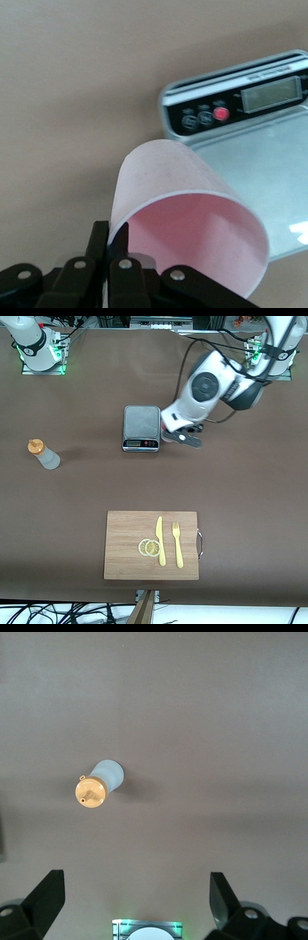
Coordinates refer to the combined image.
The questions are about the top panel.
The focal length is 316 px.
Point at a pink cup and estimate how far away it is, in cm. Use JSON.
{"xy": [188, 224], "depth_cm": 20.0}
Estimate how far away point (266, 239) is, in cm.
14.5
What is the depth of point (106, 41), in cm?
27.4
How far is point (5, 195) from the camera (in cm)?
29.7
